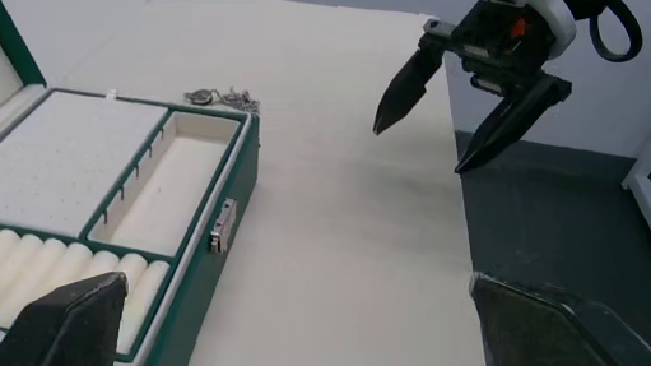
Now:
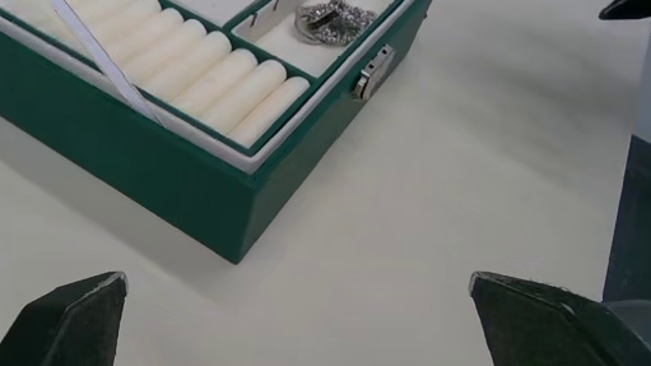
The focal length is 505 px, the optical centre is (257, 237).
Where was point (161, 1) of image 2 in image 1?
[17, 231]
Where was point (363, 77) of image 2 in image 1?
[214, 237]
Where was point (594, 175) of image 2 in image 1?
[441, 233]
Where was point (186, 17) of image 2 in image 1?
[44, 238]
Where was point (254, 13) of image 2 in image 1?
[104, 211]
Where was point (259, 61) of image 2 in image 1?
[119, 258]
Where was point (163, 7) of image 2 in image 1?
[21, 235]
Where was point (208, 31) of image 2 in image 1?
[66, 245]
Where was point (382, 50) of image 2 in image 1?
[225, 205]
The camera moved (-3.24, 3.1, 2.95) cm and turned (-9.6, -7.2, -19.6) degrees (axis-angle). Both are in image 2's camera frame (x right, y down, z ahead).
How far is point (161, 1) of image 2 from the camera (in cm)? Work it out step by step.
In image 1: (17, 231)
Lens distortion: small
Corrected for the turn = (17, 231) rotated by (9.6, 7.2, 19.6) degrees = (114, 81)
Disparity in y = 81 − 1 = 80 px
Pixels from centre = 81 − 237 = -156 px
Depth = (focal length × move down − pixels from centre × move ahead) ÷ disparity = (505 × 3.1 − (-156) × 2.95) ÷ 80 = (1565.5 − (-460.2)) ÷ 80 = 2025.7 ÷ 80 = 25.3 cm
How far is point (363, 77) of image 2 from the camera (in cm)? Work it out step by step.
In image 1: (214, 237)
Lens distortion: small
Corrected for the turn = (214, 237) rotated by (9.6, 7.2, 19.6) degrees = (293, 149)
Disparity in y = 149 − 77 = 72 px
Pixels from centre = 149 − 237 = -88 px
Depth = (focal length × move down − pixels from centre × move ahead) ÷ disparity = (505 × 3.1 − (-88) × 2.95) ÷ 72 = (1565.5 − (-259.6)) ÷ 72 = 1825.1 ÷ 72 = 25.3 cm
